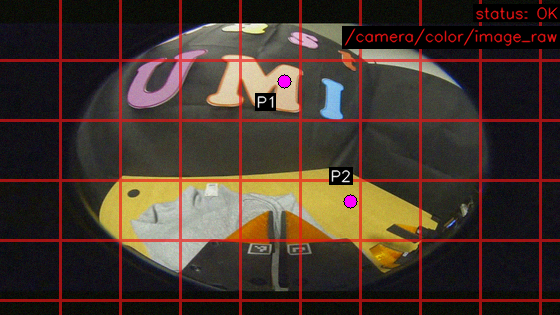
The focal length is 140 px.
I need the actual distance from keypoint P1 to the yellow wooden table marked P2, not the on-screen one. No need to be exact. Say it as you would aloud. Six hundred thirty-one millimetres
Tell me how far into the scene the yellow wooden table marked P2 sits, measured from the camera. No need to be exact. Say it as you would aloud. Five hundred ten millimetres
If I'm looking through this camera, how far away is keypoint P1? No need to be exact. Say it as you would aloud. Four hundred ninety millimetres
